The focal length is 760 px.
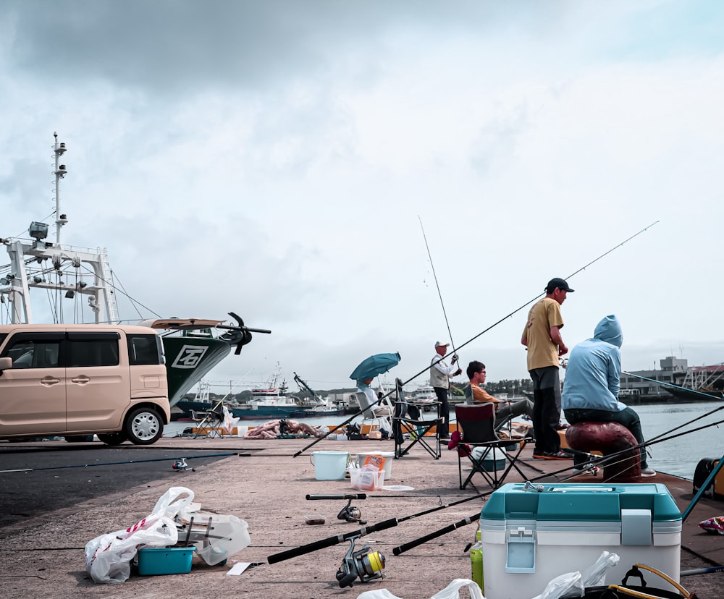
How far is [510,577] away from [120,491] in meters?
4.58

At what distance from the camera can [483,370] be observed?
31.5ft

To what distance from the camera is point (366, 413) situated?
597 inches

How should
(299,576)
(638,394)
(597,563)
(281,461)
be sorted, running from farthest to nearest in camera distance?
1. (638,394)
2. (281,461)
3. (299,576)
4. (597,563)

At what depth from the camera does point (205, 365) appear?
63.6 feet

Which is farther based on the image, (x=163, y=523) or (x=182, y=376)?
(x=182, y=376)

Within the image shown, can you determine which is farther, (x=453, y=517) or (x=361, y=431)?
(x=361, y=431)

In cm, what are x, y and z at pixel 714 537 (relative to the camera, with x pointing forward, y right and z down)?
(360, 167, 113)

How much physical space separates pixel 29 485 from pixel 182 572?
4.45 metres

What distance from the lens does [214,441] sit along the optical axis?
1485cm

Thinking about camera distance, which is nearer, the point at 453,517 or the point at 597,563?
the point at 597,563

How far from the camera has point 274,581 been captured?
10.4 ft

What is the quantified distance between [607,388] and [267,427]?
40.4ft

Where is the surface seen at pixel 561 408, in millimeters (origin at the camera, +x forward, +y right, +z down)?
(6301, 1658, 906)

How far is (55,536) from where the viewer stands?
14.5 feet

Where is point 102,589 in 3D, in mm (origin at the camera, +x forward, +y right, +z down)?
(3139, -1075, 1204)

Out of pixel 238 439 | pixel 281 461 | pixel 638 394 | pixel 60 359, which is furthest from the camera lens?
pixel 238 439

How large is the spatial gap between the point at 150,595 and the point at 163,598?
90 mm

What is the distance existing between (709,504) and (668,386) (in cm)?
225

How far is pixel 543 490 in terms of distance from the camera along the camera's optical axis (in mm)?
2779

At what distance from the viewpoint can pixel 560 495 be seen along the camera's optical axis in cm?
263

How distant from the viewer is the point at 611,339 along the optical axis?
5695 mm

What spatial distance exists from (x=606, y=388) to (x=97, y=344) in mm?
8449
